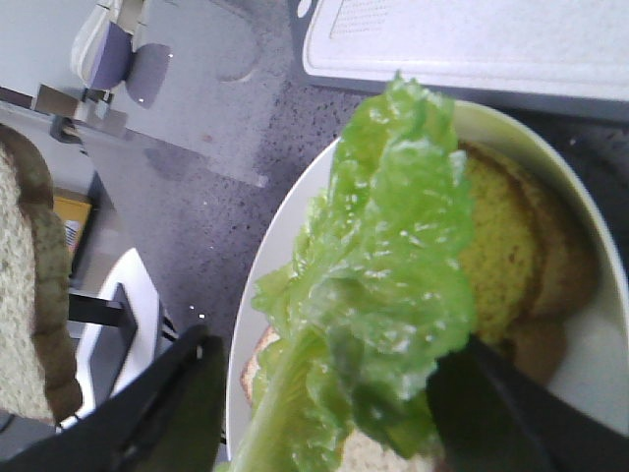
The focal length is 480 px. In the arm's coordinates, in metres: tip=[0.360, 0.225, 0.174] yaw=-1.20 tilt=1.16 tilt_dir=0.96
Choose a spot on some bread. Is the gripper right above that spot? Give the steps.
Bread: at (40, 388)
Going straight down, the gripper lands at: (478, 385)
Gap right in the picture ≈ -0.159 m
Gap up in the picture ≈ 0.015 m
Picture right, in the arm's axes = (cos(yaw), sin(yaw)) = (cos(-1.20), sin(-1.20)) = (0.362, -0.932)
Picture up, in the arm's axes = (-sin(yaw), cos(yaw)) = (0.932, 0.362)
Move = gap right × picture right + gap up × picture up = -0.159 × (0.362, -0.932) + 0.015 × (0.932, 0.362) = (-0.044, 0.154) m
Target = tip + move = (0.360, 0.225) + (-0.044, 0.154) = (0.316, 0.379) m
Length of the move = √((-0.044)² + 0.154²) = 0.160 m
Lined up (within 0.02 m)? 0.160 ≥ 0.02, so no
